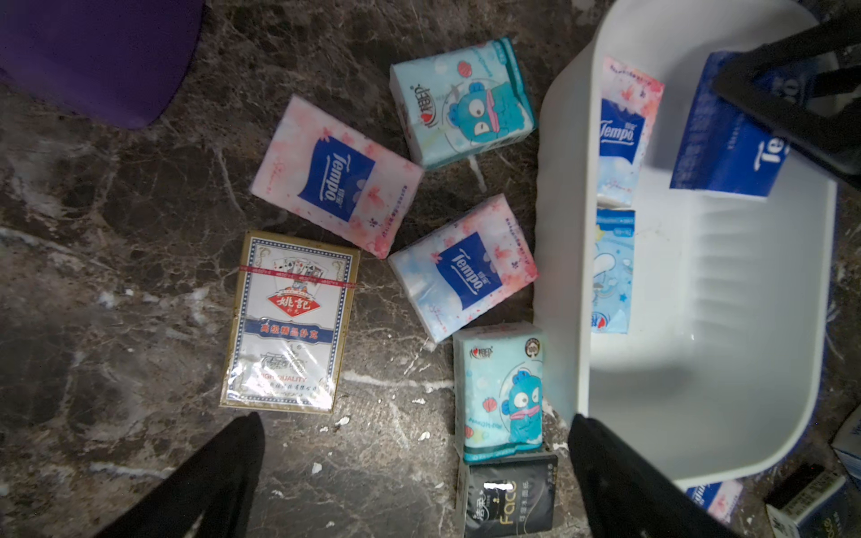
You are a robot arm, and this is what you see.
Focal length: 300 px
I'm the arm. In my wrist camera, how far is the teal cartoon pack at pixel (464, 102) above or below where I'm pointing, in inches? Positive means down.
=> -3
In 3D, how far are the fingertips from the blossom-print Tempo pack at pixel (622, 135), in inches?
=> 7
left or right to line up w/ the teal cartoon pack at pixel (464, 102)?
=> right
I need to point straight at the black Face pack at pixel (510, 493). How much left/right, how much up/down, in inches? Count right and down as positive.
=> [2, 5]
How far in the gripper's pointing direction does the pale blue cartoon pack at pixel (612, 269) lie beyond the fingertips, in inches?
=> 4
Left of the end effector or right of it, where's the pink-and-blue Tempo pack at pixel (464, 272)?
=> right
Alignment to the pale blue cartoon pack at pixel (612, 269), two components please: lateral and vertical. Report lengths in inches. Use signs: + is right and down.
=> [5, 0]
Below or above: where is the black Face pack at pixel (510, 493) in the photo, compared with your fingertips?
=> below
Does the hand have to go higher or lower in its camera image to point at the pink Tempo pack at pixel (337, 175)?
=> up
